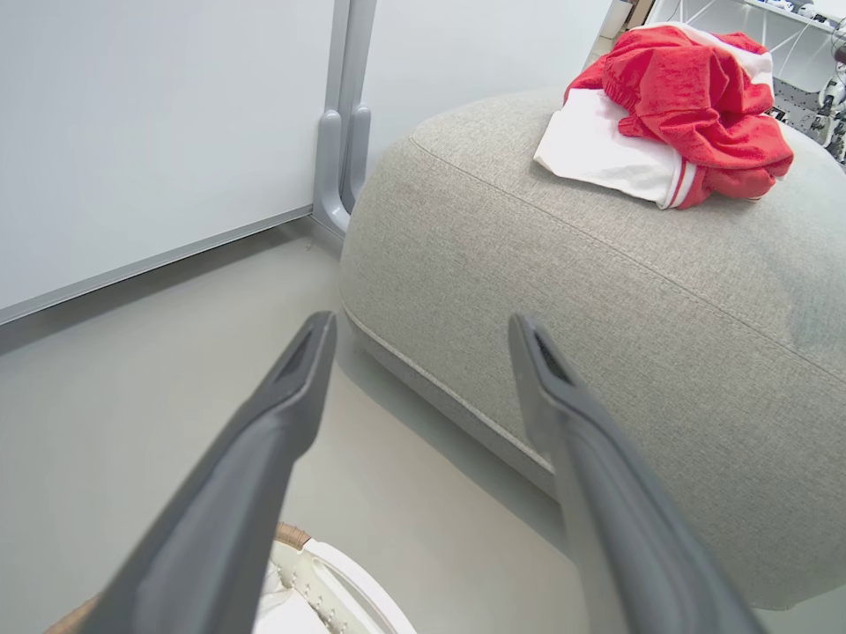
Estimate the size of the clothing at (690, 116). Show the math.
True span ≈ 18.8 cm
Edges: (575, 81), (788, 147)
Span in pixels = sqrt((788 - 575)^2 + (147 - 81)^2) = 223 px
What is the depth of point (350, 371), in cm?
59.5
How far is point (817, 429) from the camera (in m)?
0.287
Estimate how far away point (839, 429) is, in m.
0.282
